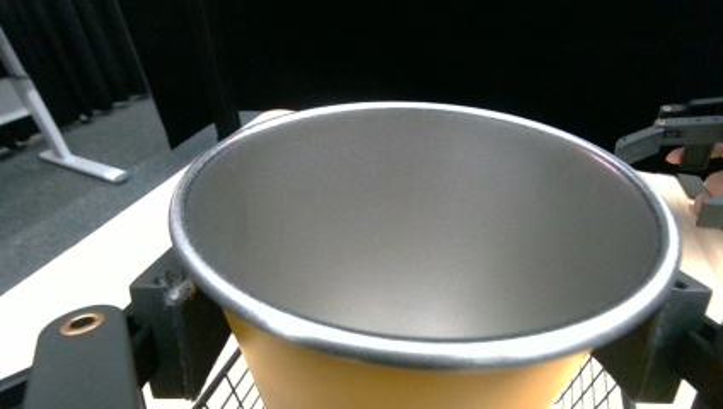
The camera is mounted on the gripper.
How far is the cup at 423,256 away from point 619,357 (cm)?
4.8 cm.
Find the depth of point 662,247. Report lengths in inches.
1.9 in.
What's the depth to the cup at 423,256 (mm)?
102 mm.
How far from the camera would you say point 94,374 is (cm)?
5.3 cm.
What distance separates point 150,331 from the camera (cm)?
6.8 cm.
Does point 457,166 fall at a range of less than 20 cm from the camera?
Yep.
